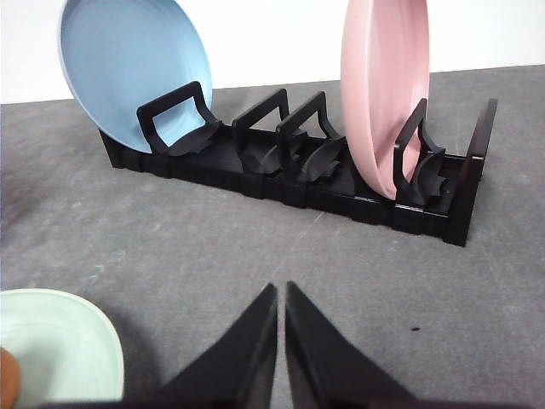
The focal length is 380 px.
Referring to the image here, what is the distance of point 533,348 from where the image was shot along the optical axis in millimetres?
228

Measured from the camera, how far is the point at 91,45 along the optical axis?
40.8 centimetres

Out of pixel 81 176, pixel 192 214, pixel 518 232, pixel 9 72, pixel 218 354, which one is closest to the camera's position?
pixel 218 354

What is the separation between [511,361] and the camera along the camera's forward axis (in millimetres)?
222

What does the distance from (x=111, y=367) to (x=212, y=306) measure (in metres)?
0.07

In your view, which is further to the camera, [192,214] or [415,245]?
[192,214]

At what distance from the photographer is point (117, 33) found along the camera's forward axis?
17.19 inches

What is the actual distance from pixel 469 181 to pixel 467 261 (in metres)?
0.06

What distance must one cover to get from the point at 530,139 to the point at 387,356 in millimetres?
349

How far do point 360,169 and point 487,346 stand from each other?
0.14 meters

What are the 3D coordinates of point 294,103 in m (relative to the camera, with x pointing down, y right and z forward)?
(-0.158, 0.023, 0.609)

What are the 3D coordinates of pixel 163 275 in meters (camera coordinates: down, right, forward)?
(0.057, -0.092, 0.307)

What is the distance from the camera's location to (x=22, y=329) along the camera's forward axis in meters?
0.26

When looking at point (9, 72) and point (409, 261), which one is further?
point (9, 72)

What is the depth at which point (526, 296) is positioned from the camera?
260 mm

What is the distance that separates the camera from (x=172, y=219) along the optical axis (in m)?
0.37

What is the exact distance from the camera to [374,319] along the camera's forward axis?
0.838ft

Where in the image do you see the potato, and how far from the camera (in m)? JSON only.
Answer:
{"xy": [9, 375], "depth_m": 0.214}
